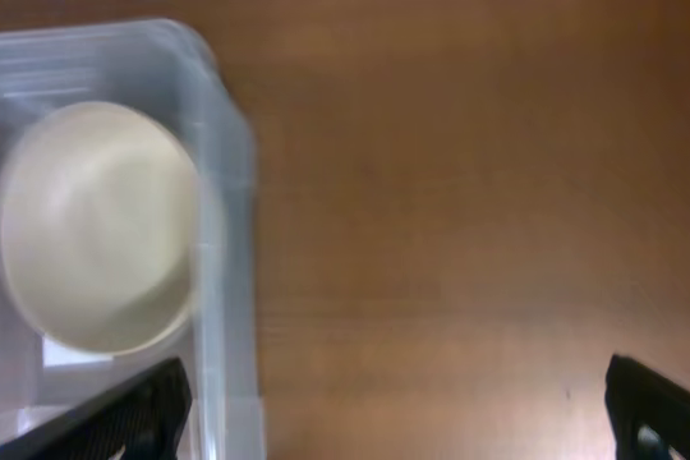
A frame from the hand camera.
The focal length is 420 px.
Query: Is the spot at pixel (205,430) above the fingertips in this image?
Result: no
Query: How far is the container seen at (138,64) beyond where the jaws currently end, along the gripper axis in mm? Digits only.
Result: 271
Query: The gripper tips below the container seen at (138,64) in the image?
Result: yes
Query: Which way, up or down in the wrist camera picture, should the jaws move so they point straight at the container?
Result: up
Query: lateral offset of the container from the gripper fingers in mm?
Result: left: 196
